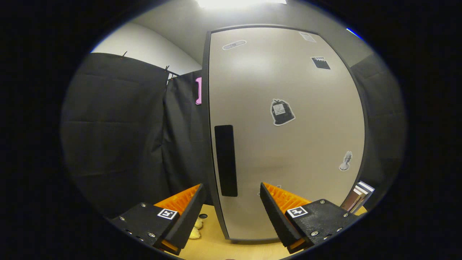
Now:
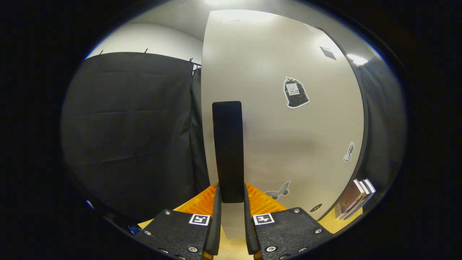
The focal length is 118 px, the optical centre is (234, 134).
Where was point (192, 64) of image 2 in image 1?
[168, 73]
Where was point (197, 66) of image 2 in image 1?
[173, 76]
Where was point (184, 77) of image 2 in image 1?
[159, 87]
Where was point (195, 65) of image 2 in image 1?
[170, 74]
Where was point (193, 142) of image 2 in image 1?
[166, 159]
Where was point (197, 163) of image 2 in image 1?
[172, 182]
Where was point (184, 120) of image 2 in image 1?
[156, 134]
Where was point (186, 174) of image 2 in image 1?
[162, 194]
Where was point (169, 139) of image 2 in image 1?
[140, 156]
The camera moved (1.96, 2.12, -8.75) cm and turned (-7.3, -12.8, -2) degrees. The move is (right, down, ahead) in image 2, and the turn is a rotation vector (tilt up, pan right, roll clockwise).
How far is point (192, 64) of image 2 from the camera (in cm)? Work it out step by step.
Same point in image 1: (168, 73)
Lens distortion: too large to triangulate
Estimated depth ≈ 115.6 cm
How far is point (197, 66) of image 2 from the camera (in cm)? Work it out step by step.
Same point in image 1: (173, 76)
Lens distortion: too large to triangulate
Estimated depth ≈ 122.0 cm
